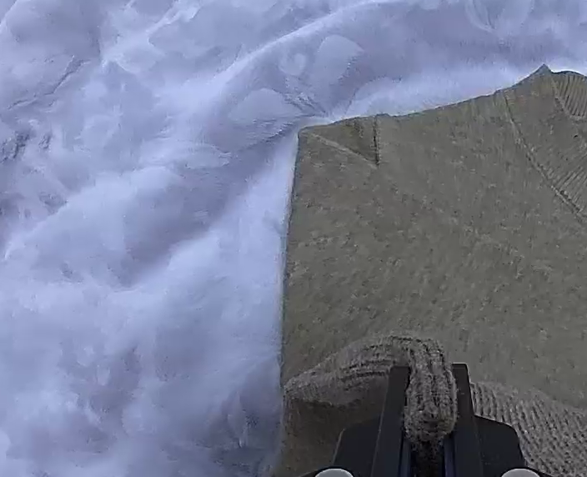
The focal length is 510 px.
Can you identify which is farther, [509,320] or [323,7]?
[323,7]

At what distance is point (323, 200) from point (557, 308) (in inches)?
5.26

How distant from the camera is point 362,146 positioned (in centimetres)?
27.8

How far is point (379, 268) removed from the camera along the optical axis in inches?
9.87

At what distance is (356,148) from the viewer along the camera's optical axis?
27.7 cm

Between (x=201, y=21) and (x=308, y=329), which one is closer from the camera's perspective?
(x=308, y=329)

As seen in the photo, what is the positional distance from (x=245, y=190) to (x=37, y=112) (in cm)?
16.5

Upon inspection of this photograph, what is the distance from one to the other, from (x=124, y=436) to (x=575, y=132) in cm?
30.6

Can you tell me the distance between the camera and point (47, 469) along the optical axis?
0.27 meters

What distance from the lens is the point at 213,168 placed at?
30.6 cm

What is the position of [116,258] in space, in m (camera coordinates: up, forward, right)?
(-0.012, 0.301, -0.109)

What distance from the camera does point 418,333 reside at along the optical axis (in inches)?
9.39

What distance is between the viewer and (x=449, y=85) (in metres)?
0.29

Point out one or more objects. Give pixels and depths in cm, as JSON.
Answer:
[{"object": "plush lavender blanket", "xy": [173, 28], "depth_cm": 32.8}]

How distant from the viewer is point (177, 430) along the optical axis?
265mm

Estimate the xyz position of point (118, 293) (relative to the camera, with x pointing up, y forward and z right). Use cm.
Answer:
(-3.1, 29.2, -10.5)

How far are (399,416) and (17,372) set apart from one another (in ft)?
0.91
